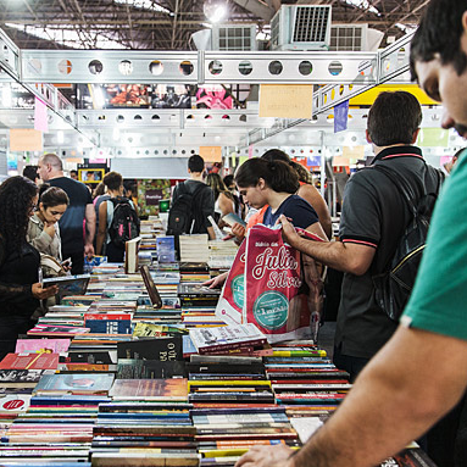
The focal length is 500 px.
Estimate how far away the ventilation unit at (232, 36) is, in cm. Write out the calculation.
Edges: (211, 37), (256, 37)
Real size: about 34.0 cm
Apparent size = 256 - 211 = 45 px
Distance = focal length * real size / apparent size = 500 * 34.0 / 45 = 377.8 cm
